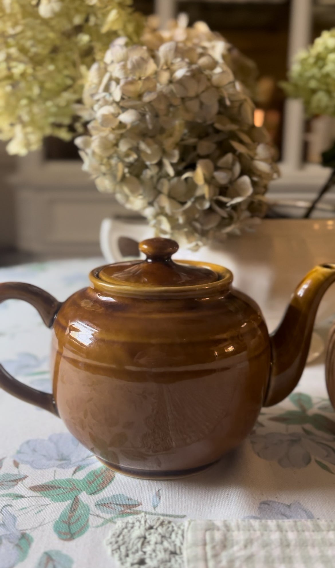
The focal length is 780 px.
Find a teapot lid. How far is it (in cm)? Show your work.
Location: (157, 269)
Endpoints: (100, 269), (221, 276)
Apparent size = √((221 − 100)² + (276 − 269)²) = 121 px
Physical size ≈ 8.4 cm
Distance from the camera = focal length × physical size ÷ apparent size = 780 × 8.4 ÷ 121 = 54.1 cm
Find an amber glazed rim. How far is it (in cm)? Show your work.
Location: (165, 289)
Endpoints: (94, 286), (231, 282)
Apparent size = √((231 − 94)² + (286 − 282)²) = 137 px
Physical size ≈ 9.0 cm
Distance from the camera = focal length × physical size ÷ apparent size = 780 × 9.0 ÷ 137 = 51.2 cm
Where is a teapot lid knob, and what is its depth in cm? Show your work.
Location: (158, 248)
Endpoints: (139, 249), (178, 247)
Apparent size = √((178 − 139)² + (249 − 247)²) = 39 px
Physical size ≈ 2.7 cm
Distance from the camera = focal length × physical size ÷ apparent size = 780 × 2.7 ÷ 39 = 54.0 cm
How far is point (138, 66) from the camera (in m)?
0.61
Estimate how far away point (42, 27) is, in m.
0.72
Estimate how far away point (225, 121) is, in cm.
63.9
